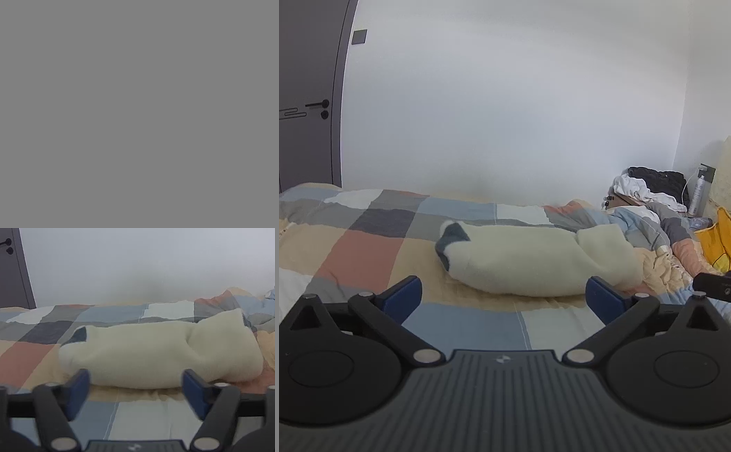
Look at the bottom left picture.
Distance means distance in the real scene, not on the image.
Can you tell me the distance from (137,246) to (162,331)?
3.236ft

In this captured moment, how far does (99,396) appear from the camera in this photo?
50.2 centimetres

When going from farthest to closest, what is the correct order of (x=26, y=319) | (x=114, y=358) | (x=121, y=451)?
(x=26, y=319)
(x=114, y=358)
(x=121, y=451)

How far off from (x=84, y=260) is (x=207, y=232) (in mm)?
786

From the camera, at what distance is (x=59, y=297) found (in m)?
1.649

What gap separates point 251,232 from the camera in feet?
3.955

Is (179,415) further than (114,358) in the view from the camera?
No

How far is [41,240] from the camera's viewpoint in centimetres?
146.7

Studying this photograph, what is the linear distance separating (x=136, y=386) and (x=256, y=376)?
0.244 m

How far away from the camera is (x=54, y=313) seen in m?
1.115

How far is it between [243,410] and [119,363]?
41.2 cm

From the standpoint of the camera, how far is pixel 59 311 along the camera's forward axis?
3.662ft

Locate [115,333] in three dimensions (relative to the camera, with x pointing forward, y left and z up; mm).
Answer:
(596, 54, 17)

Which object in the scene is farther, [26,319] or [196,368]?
[26,319]

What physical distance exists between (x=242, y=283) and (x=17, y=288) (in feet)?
5.232

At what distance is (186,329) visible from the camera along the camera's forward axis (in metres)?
0.539

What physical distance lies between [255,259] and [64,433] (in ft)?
4.897

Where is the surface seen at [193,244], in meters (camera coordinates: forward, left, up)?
(1.310, -0.325, 0.547)

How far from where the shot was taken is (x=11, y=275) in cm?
164.4

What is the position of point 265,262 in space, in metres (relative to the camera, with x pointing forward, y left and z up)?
(1.267, -0.771, 0.449)

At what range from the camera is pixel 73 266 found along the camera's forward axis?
1.515 m

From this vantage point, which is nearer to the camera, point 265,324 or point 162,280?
point 265,324

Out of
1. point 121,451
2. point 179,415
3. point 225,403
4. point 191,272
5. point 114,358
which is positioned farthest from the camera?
point 191,272
